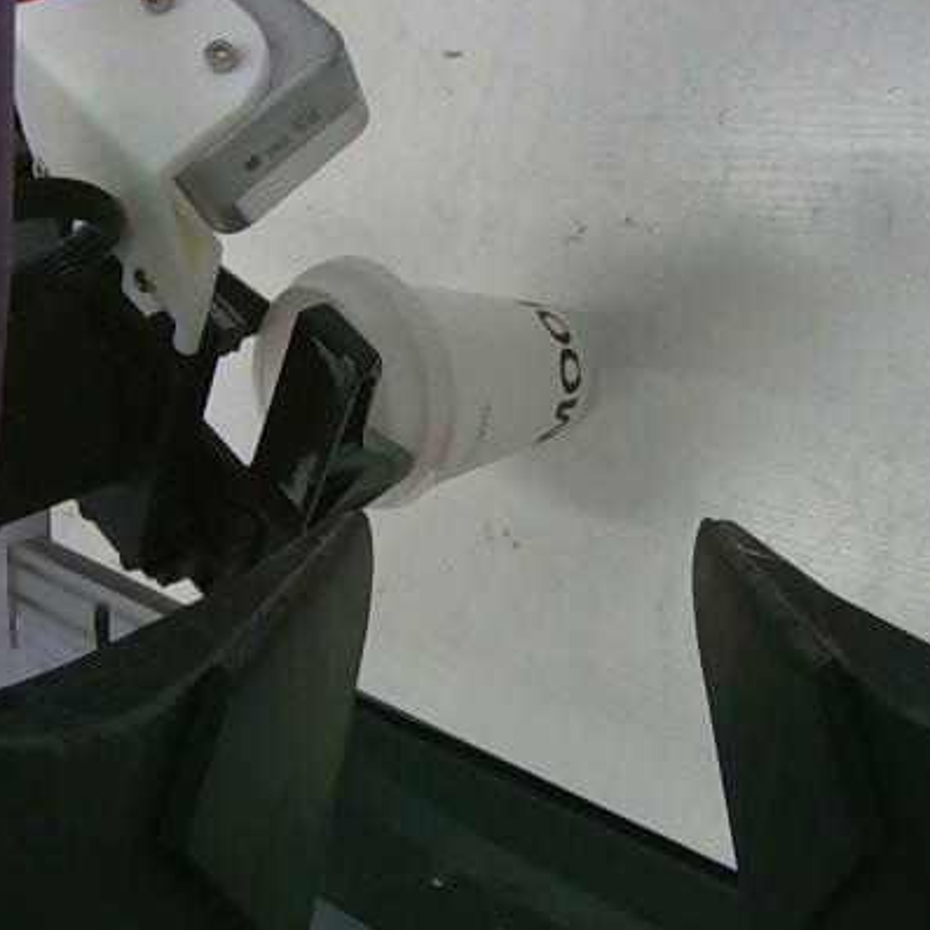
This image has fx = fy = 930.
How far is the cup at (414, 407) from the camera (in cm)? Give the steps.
Physical size ≈ 8.7 cm
Opposite edges: (388, 508), (447, 288)
Size in pixels = √((447 − 388)² + (508 − 288)²) = 228 px
Depth = focal length × physical size ÷ size in pixels = 930 × 8.7 ÷ 228 = 35.5 cm
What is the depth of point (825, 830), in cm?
8.1
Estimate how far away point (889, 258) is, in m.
0.335
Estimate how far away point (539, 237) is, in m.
0.423
